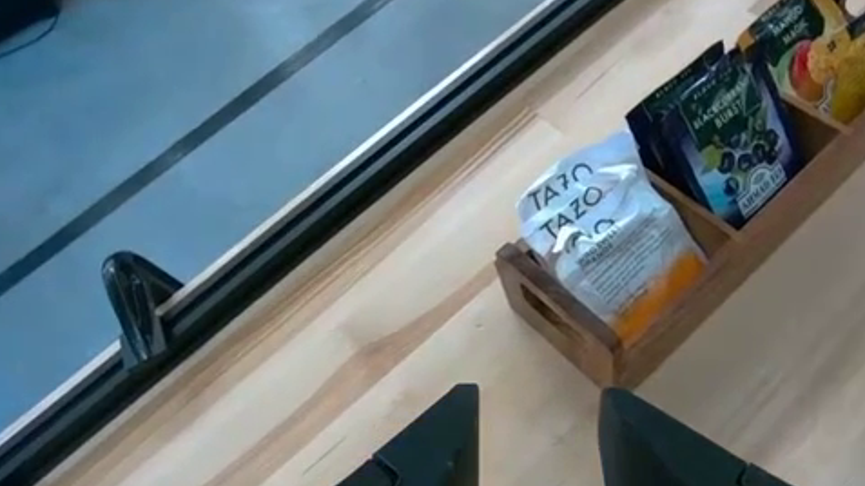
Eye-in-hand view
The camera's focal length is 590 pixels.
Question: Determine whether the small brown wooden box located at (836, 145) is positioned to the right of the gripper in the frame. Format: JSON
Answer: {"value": true}

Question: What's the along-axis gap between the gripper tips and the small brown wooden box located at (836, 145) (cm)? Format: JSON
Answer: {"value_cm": 18.5}

